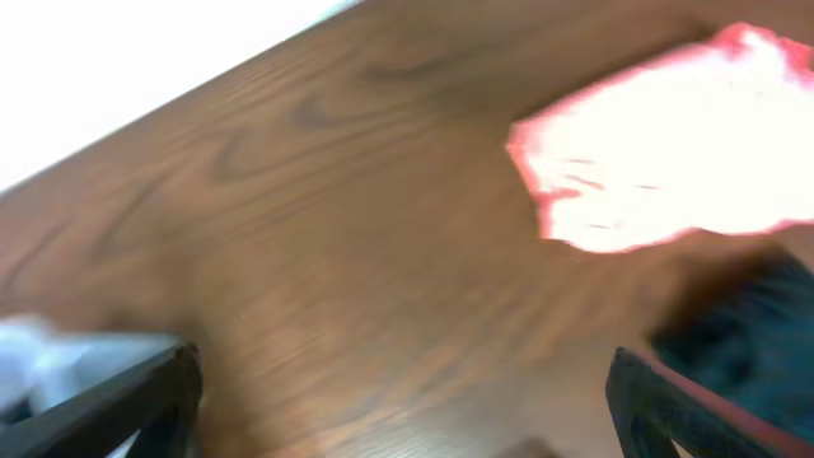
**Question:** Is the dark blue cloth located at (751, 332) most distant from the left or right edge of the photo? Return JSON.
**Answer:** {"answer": "left"}

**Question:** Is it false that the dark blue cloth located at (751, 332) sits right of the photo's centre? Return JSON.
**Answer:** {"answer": "no"}

